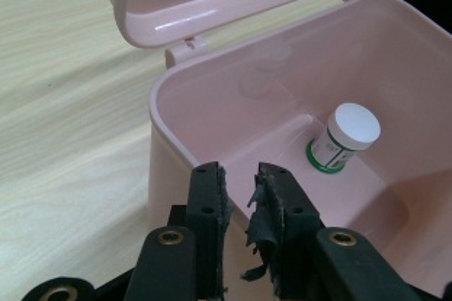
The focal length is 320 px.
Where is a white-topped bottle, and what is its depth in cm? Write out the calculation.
Position in the image: (352, 131)
Edge pixels: (314, 166), (369, 110)
Apparent size = √((369 - 314)² + (166 - 110)²) = 78 px
Real size ≈ 6.5 cm
Distance from the camera = focal length · real size / apparent size = 320 · 6.5 / 78 = 26.7 cm
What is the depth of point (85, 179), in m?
0.241
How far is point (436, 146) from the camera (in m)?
0.249
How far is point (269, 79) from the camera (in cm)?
21.5
